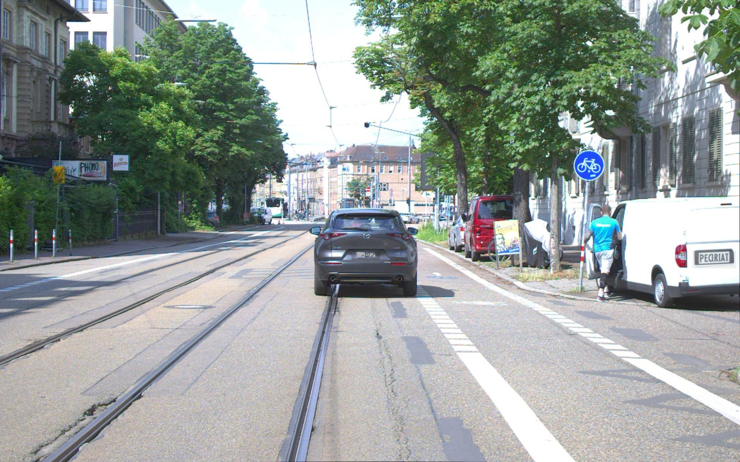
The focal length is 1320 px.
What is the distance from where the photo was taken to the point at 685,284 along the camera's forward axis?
877 inches

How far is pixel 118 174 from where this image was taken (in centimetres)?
6332

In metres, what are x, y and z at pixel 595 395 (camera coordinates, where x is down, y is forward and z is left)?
(1.38, 10.87, -1.87)

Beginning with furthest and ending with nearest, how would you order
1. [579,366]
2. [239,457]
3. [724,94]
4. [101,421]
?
[724,94], [579,366], [101,421], [239,457]

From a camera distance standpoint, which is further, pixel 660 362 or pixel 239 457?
pixel 660 362

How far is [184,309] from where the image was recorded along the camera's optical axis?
19.3 meters

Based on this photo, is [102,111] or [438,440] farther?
[102,111]

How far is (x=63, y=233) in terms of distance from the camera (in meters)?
48.7

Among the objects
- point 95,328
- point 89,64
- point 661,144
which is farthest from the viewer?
point 89,64

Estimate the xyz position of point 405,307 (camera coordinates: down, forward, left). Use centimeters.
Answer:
(123, 2008, -58)

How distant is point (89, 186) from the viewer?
55.0m

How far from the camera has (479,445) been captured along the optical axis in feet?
27.6

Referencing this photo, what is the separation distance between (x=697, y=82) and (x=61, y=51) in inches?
1930

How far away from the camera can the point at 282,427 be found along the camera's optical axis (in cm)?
905

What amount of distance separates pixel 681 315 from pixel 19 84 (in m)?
52.3

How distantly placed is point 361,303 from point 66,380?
9742 millimetres

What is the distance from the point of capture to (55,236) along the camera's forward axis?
4774cm

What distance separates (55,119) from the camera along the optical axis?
237ft

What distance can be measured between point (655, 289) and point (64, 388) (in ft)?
49.5

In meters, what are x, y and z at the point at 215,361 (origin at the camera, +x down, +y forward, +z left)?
(1.32, 12.99, 1.49)

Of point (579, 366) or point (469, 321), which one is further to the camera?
point (469, 321)

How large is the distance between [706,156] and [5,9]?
131 ft

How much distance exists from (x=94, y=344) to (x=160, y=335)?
1141mm
